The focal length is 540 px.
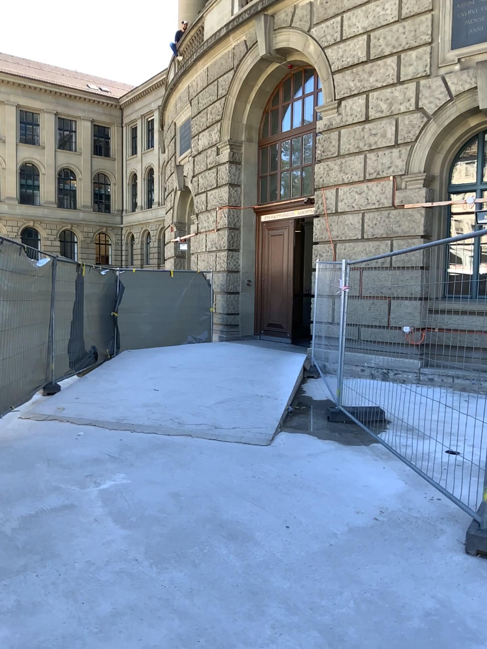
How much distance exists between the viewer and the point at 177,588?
2.67 metres

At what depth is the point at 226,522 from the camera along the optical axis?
3457mm

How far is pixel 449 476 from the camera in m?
3.85

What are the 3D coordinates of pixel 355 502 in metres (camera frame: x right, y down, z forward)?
(0.80, 1.29, 3.88)

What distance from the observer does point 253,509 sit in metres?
3.68

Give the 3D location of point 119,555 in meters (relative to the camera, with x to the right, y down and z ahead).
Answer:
(-0.69, 1.29, 2.99)

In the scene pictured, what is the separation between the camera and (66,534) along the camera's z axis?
3.22 meters

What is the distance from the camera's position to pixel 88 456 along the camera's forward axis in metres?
4.72

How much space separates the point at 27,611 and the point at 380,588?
1.71m

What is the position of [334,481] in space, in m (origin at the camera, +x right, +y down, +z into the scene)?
(0.72, 1.26, 4.29)

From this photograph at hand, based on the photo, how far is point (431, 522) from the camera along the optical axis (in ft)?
11.8

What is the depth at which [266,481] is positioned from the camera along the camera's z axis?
425 centimetres

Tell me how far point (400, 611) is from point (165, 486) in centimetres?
201

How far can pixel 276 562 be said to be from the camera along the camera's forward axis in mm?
2955
